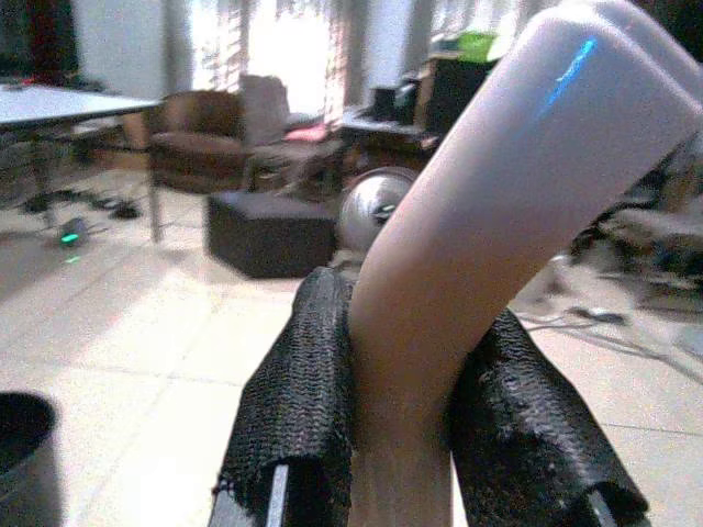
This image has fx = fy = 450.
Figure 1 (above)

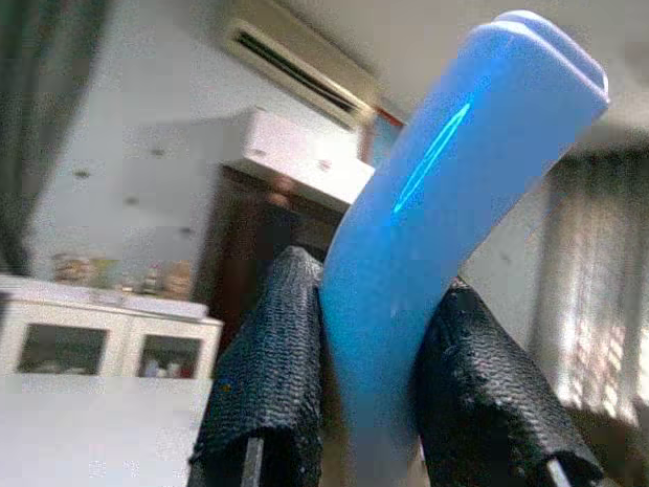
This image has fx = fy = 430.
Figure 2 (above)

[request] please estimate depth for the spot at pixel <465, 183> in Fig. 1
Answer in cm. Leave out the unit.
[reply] 6.1
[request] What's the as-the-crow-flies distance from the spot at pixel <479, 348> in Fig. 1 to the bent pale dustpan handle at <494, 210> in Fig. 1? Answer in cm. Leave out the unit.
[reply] 2.1
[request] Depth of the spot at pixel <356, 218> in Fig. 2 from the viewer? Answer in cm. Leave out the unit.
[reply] 7.4
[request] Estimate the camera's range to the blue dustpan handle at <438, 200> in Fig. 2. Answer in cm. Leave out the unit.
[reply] 6.9
